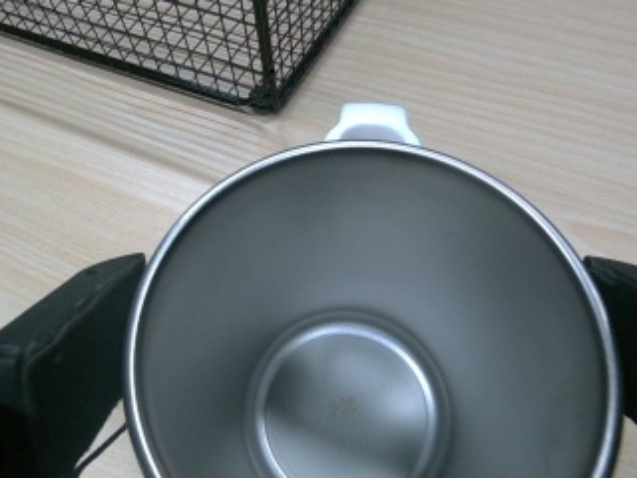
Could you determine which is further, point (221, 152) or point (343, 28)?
point (343, 28)

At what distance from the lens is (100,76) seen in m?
0.267

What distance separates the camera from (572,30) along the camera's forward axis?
0.933ft

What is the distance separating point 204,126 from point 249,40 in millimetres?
76

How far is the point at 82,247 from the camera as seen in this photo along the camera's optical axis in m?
0.204

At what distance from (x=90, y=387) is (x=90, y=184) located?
0.187 metres

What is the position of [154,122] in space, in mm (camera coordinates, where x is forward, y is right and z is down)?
(246, -94, -66)

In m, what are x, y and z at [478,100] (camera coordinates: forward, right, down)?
(0.252, 0.094, -0.081)

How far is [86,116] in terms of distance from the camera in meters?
0.250

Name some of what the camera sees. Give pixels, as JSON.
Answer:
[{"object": "wire basket", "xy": [198, 38]}]

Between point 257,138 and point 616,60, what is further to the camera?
point 616,60

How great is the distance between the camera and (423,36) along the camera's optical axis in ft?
0.926

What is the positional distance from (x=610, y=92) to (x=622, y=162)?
0.055 meters

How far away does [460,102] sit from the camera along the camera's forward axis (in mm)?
251

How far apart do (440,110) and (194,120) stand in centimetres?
14.1

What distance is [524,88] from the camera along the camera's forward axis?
25.6cm

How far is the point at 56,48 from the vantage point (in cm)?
27.8

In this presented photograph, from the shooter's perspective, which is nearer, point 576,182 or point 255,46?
point 576,182
